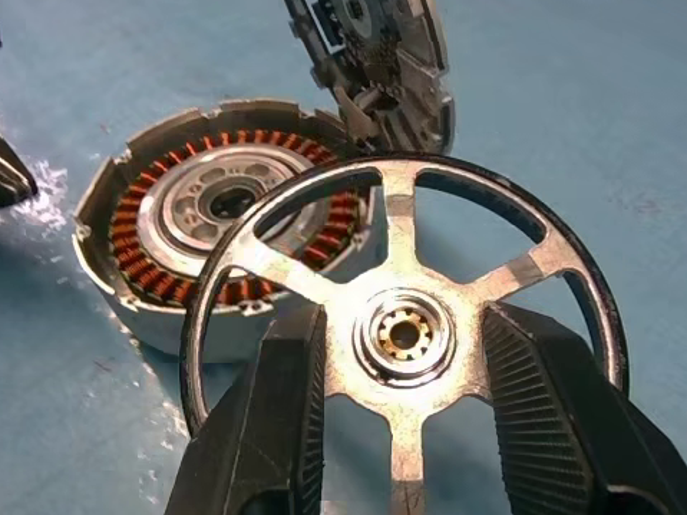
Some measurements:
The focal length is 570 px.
Relative to the camera, is the spot at pixel [116, 484] farther off than the spot at pixel [570, 30]?
no
Is the spot at pixel [403, 399] set back farther from the camera than the spot at pixel [182, 207]?
no
Compute the depth of the spot at pixel [686, 230] in camera coordinates. (in centimeters) Tell me briefly.
20.2cm, roughly.
Estimate, in the real 3D scene, the distance from the spot at pixel [182, 207] to the spot at pixel [118, 132]. (in centimeters) Tell me briefly.
approx 10.0cm
What's the z-distance of the spot at pixel [52, 441] from the camera (centimeters)? Tell me briefly.
Maybe 17.1cm.
distance from camera to the spot at pixel [118, 132] (centimeters)? Tell me briefly.
That's 25.9cm.
Can you measure the spot at pixel [570, 30] to the spot at pixel [686, 230] (centimeters)? Tell me briefly.
Straight line: 13.8cm.
